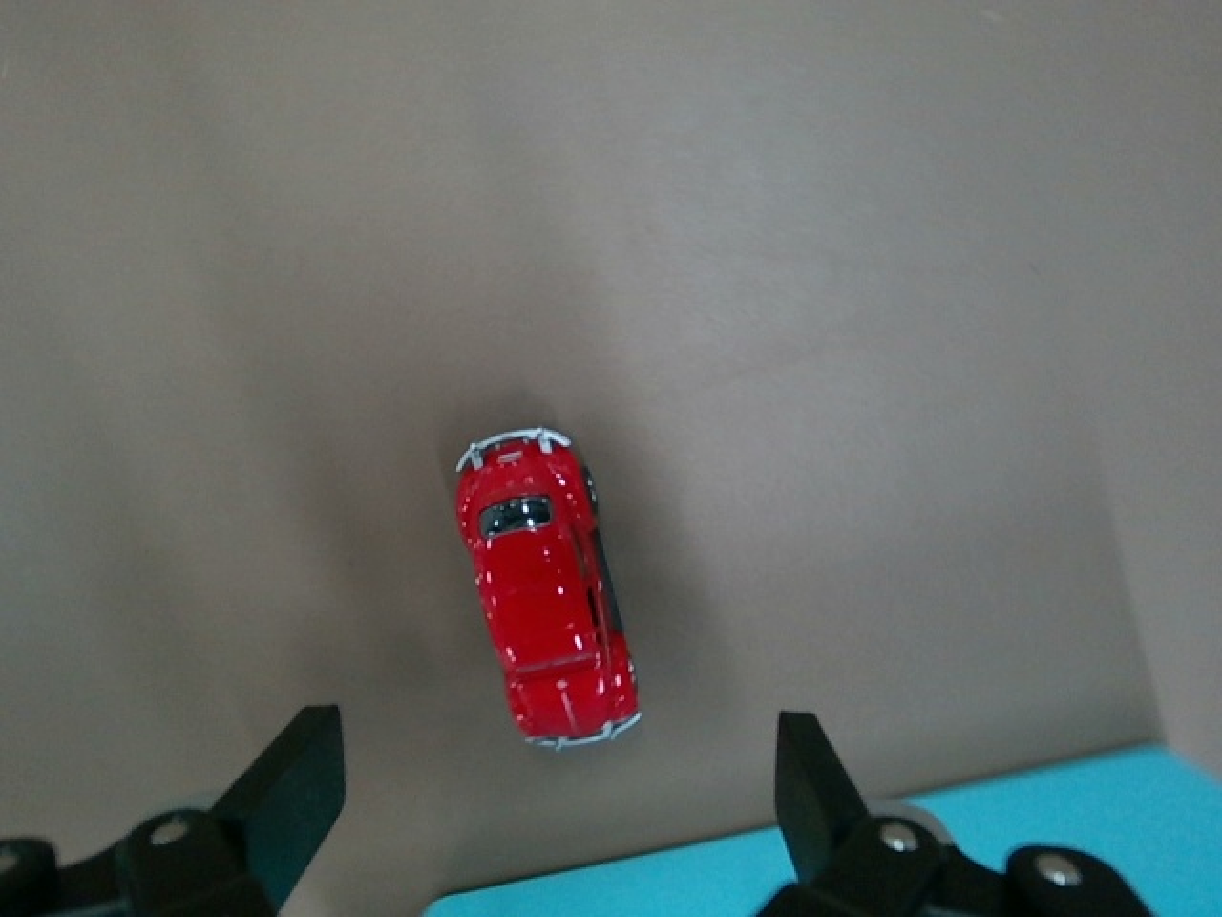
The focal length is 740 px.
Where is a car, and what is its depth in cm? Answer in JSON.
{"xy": [527, 497], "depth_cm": 23.8}
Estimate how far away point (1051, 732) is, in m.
0.285
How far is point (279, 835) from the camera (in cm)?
12.1
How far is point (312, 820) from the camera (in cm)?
13.3
